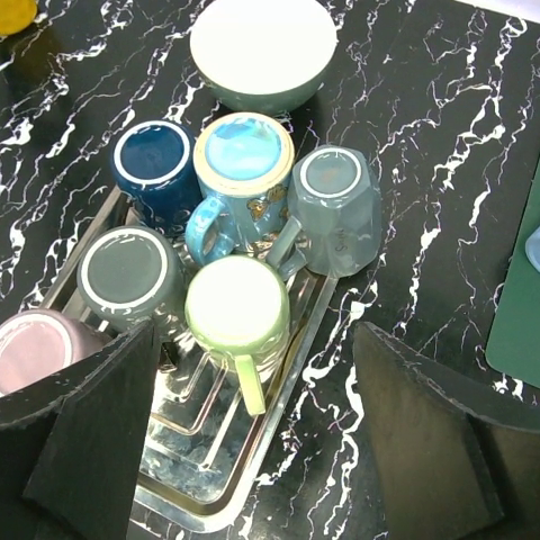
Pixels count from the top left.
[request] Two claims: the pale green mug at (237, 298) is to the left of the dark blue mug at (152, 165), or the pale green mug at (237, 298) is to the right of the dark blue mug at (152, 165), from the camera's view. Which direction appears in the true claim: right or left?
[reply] right
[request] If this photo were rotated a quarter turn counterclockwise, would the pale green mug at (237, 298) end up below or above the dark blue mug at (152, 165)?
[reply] above
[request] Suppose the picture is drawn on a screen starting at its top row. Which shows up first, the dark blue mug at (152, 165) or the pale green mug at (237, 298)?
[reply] the dark blue mug
